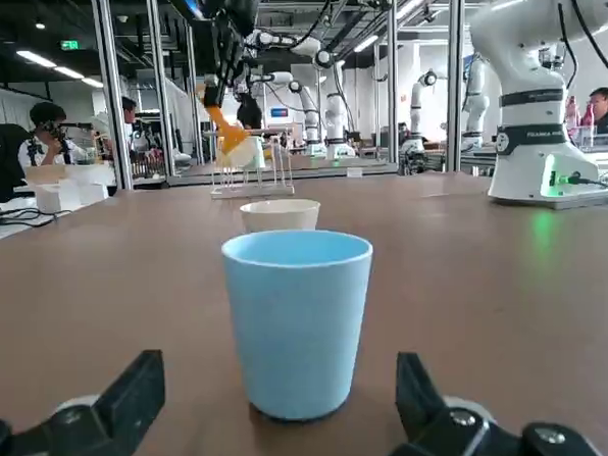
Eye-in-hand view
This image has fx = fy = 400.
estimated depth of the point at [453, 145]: 145 cm
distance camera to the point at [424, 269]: 42 cm
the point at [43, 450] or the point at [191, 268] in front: the point at [43, 450]
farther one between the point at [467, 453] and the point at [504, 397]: the point at [504, 397]
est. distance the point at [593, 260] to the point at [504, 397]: 30 cm
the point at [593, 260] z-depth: 42 cm
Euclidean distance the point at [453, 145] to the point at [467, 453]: 150 cm
